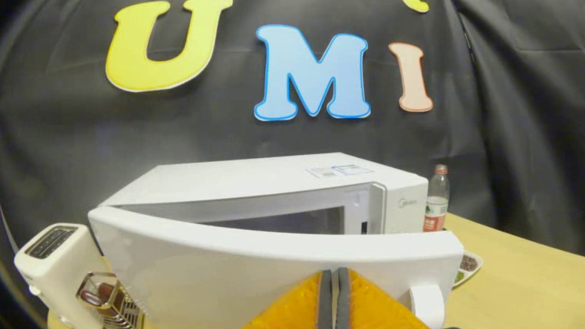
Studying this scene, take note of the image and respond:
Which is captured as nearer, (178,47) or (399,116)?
(178,47)

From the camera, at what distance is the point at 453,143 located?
834 millimetres

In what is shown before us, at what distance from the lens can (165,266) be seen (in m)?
0.150

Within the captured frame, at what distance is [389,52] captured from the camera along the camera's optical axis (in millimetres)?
749

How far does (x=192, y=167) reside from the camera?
471 mm

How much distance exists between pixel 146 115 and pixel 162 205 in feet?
1.280

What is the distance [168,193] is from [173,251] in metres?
0.155

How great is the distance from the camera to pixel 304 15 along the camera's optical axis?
630 millimetres

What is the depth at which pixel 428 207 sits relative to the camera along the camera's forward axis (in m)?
0.543

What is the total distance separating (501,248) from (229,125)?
0.818 metres

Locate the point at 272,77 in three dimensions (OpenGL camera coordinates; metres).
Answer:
(-0.061, 0.265, -0.629)

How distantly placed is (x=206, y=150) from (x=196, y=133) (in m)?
0.056

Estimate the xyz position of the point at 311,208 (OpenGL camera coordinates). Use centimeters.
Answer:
(2.2, -6.0, -29.3)

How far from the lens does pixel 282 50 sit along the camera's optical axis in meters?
0.623

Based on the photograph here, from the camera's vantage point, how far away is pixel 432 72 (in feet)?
2.687

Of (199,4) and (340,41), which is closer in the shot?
(199,4)

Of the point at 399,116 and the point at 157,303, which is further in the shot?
the point at 399,116

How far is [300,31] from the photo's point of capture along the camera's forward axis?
0.634 m

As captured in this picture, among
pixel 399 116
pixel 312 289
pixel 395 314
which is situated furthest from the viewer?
pixel 399 116

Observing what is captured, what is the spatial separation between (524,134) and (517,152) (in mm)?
115

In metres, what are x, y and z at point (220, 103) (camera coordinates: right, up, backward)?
(-0.187, 0.174, -0.589)

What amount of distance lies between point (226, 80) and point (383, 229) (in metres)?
0.534

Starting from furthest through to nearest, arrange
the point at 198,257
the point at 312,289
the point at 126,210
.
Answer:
1. the point at 126,210
2. the point at 198,257
3. the point at 312,289
